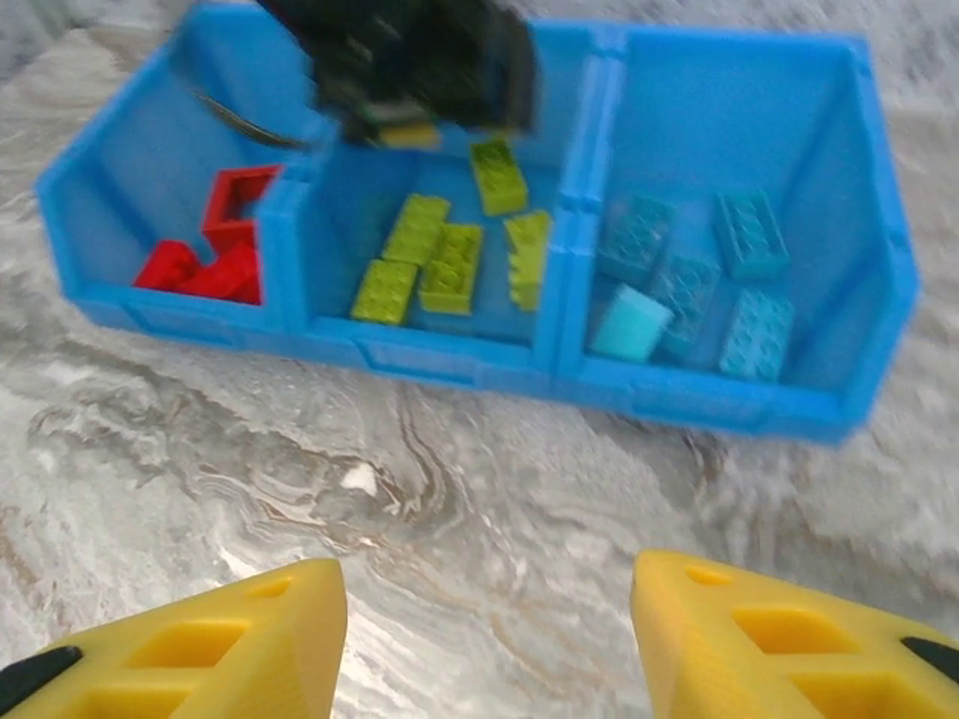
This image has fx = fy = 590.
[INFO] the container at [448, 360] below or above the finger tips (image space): Above
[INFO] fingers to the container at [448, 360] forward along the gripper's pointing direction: 0.220 metres
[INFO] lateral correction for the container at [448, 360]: Left
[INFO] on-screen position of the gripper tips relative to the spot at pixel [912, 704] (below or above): Above
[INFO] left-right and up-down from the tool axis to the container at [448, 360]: Left 0.018 metres / down 0.064 metres
